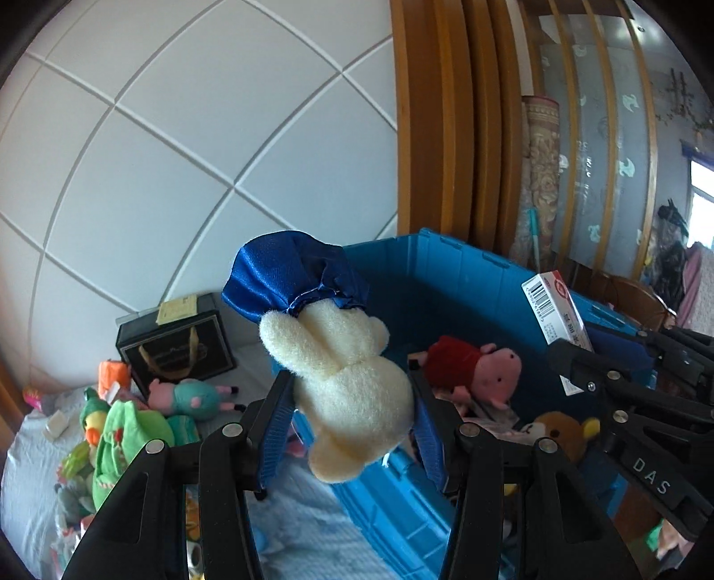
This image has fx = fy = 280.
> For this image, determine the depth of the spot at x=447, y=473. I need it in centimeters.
About 6.3 cm.
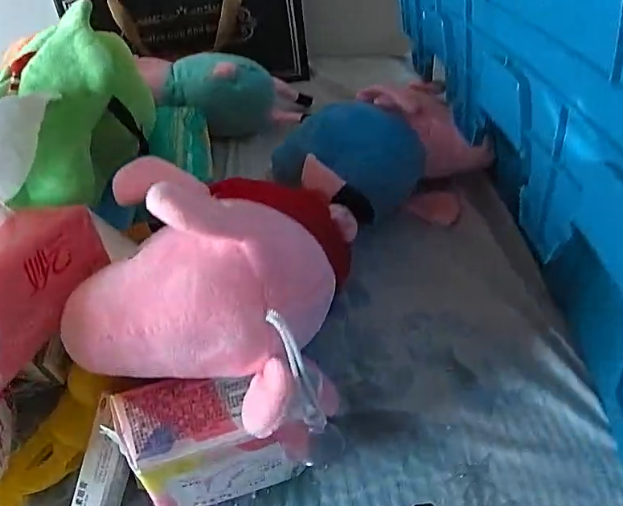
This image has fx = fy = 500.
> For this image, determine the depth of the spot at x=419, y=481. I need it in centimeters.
About 24.5 cm.
